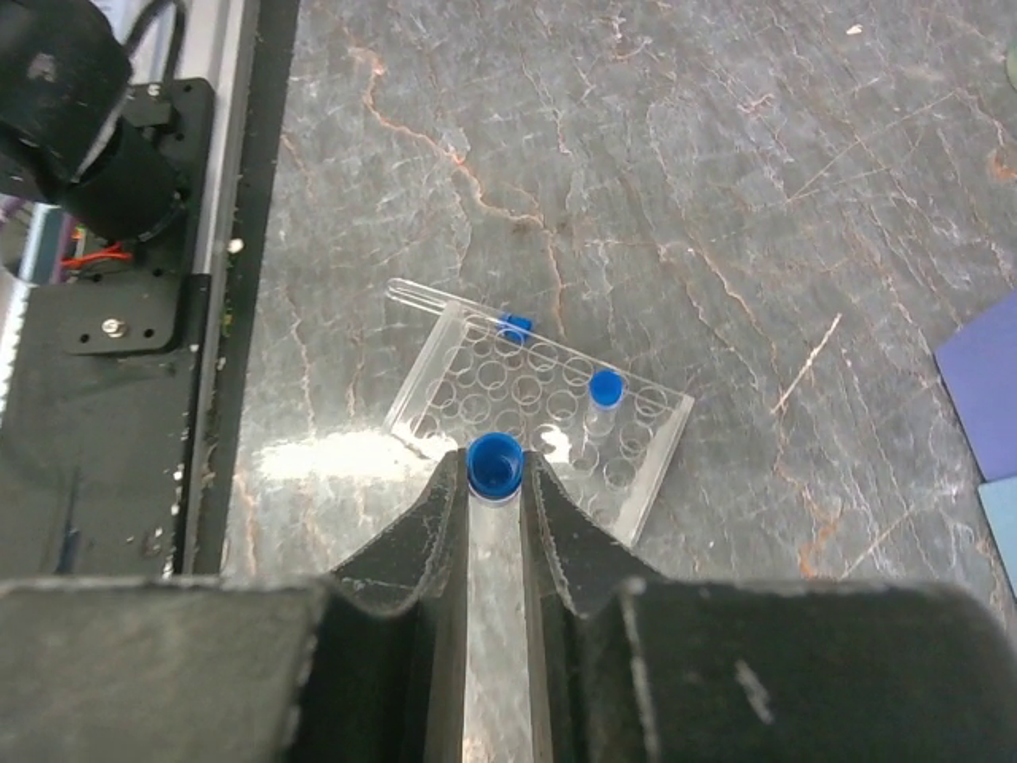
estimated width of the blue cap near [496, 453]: 1 cm
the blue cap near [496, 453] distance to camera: 13 cm
